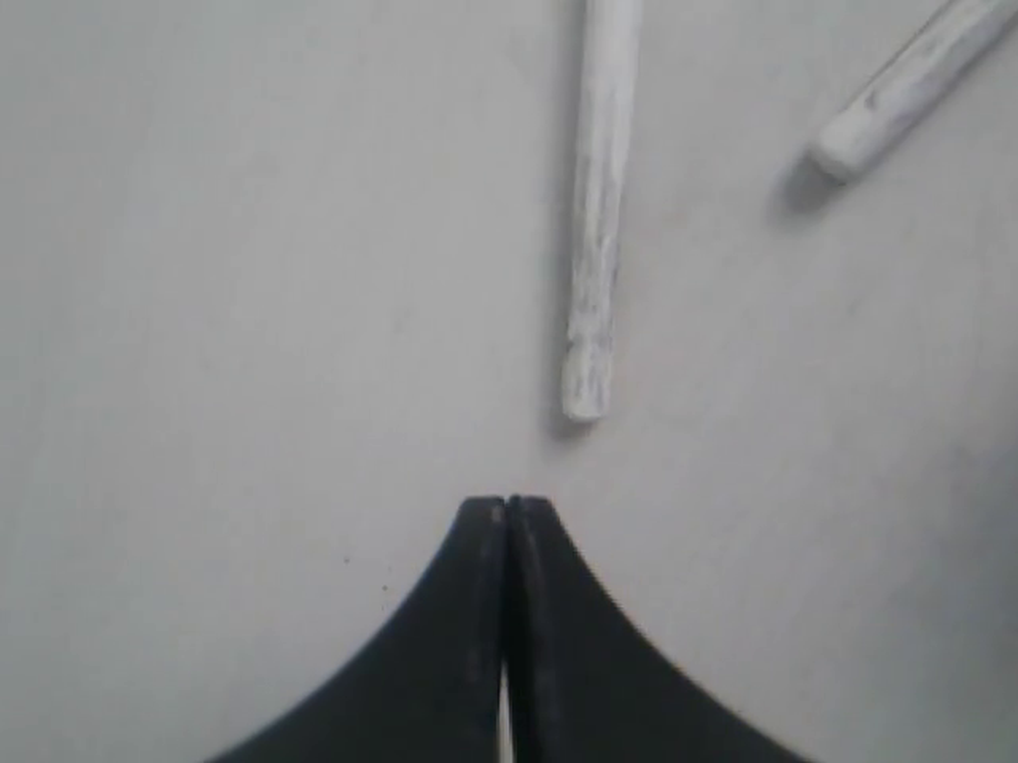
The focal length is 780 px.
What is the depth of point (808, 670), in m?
0.239
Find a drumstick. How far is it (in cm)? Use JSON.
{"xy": [589, 321], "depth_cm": 23.0}
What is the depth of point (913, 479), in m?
0.219
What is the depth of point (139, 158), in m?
0.258
